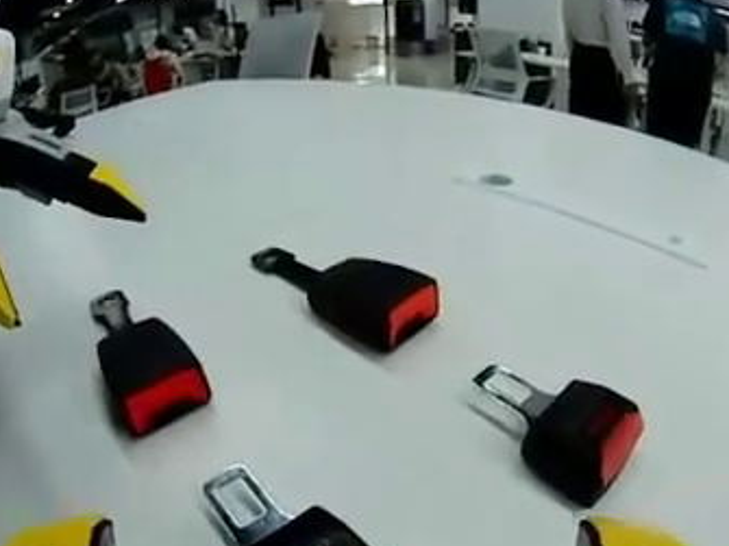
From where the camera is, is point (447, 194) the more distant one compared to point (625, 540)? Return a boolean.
True

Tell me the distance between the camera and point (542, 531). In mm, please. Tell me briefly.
The range from the camera to point (542, 531) is 160 mm.

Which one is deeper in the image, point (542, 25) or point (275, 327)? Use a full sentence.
Of point (275, 327) and point (542, 25), the one with the larger depth is point (542, 25).

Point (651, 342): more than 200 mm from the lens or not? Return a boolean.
True

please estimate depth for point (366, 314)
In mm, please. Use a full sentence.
Relative to the camera, point (366, 314) sits at a depth of 262 mm.

